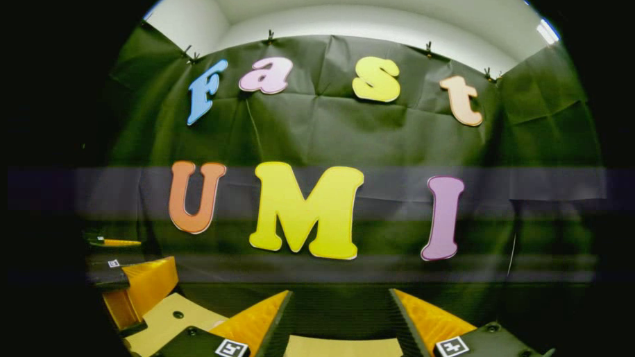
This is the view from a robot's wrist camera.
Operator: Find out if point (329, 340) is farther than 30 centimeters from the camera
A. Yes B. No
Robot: A
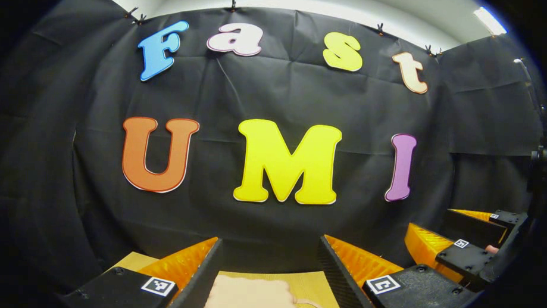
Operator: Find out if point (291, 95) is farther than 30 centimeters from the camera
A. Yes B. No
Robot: A
